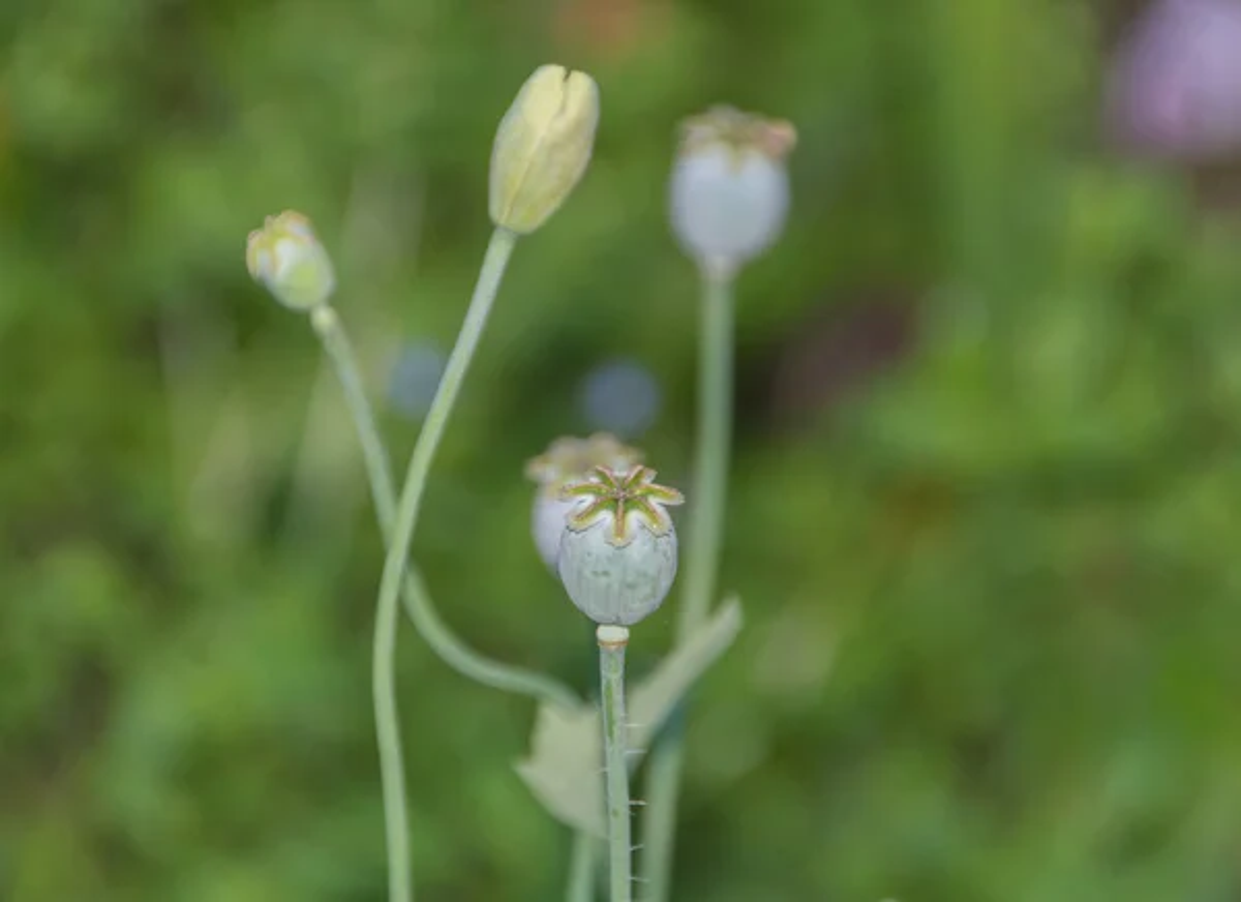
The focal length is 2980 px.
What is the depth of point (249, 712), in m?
0.698
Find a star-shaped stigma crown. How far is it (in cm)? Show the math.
Pixel: (621, 503)
Edges: (561, 497), (681, 503)
Apparent span = √((681 - 561)² + (503 - 497)²) = 120 px
Real span ≈ 1.6 cm
Depth = focal length · real span / apparent span = 2980 · 1.6 / 120 = 39.7 cm
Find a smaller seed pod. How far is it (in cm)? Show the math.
Pixel: (731, 187)
Edges: (714, 269), (743, 112)
Apparent span = √((743 - 714)² + (269 - 112)²) = 160 px
Real span ≈ 2.9 cm
Depth = focal length · real span / apparent span = 2980 · 2.9 / 160 = 54.0 cm
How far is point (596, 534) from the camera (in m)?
0.395
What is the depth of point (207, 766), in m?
0.709
